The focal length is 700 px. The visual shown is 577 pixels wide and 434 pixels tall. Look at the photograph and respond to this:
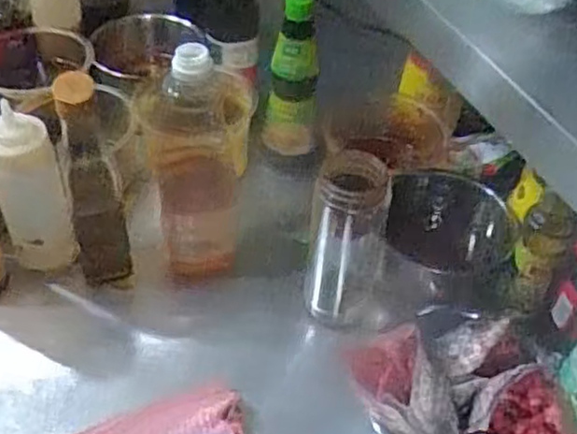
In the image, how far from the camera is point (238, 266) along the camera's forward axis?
72.3 cm

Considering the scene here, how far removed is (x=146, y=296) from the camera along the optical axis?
28.63 inches

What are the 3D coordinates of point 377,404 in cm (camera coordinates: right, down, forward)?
(6.9, 14.5, 55.2)

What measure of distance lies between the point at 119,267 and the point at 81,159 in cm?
12.8

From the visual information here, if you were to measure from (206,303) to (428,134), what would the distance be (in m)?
0.308

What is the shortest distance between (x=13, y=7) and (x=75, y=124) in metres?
0.388

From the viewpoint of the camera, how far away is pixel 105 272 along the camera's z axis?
71.3 centimetres

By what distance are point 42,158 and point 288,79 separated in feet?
0.952

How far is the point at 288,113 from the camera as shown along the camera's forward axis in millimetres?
818

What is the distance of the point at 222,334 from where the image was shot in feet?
2.324

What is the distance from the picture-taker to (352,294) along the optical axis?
26.77 inches

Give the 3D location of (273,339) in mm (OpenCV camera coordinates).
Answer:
(-15, 121, 702)

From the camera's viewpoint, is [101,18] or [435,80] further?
[101,18]

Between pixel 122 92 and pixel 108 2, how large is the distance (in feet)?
0.602

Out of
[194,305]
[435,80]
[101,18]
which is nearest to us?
[194,305]

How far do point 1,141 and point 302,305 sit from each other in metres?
0.319

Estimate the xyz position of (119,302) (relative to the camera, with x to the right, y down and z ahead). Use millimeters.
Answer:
(-172, 87, 720)

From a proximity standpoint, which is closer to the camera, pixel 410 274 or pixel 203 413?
pixel 203 413

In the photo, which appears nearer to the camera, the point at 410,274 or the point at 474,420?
the point at 474,420

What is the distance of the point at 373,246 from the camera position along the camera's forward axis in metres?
0.641

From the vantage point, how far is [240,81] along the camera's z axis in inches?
32.66

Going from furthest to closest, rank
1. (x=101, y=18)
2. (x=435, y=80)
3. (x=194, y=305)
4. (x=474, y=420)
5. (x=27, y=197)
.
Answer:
(x=101, y=18) > (x=435, y=80) > (x=194, y=305) > (x=27, y=197) > (x=474, y=420)

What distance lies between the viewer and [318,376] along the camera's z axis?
0.707m
